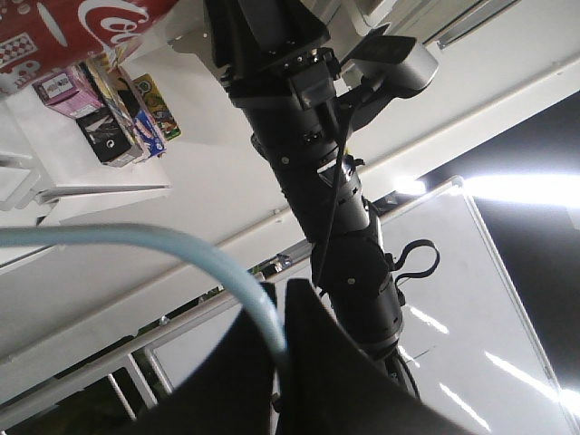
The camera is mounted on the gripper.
[INFO] pixel [393, 420]/pixel [415, 362] farther from lens: pixel [415, 362]
[INFO] pixel [463, 336]/pixel [360, 300] farther from lens: pixel [463, 336]
[INFO] pixel [517, 417]/pixel [408, 178] farther from lens: pixel [408, 178]
[INFO] pixel [441, 149] camera range: 1409 mm
